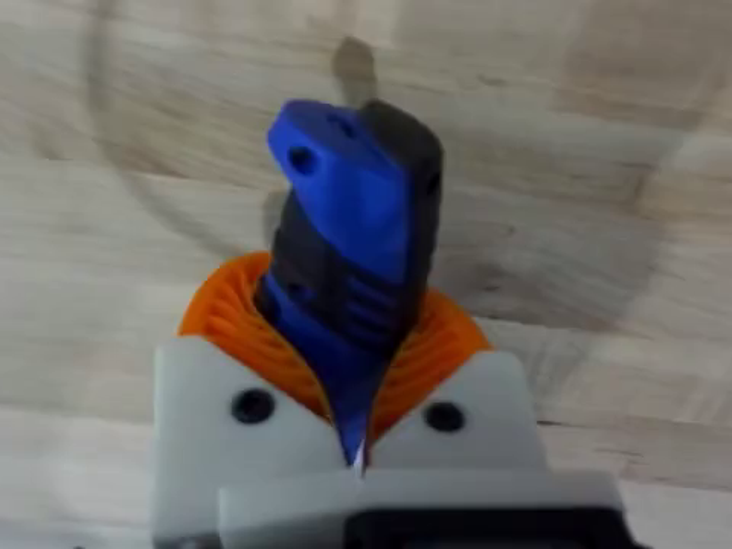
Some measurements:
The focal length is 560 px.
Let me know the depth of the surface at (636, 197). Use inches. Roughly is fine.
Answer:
Close to 9 inches.
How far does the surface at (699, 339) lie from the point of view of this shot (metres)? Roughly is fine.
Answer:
Approximately 0.26 metres.
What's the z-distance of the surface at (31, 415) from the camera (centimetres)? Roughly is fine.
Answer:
Roughly 27 centimetres from the viewpoint.
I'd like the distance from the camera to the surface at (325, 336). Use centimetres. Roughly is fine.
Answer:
It's 16 centimetres away.
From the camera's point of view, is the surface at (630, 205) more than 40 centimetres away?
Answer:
no
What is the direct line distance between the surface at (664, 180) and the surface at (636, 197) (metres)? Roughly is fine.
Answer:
Straight line: 0.01 metres.
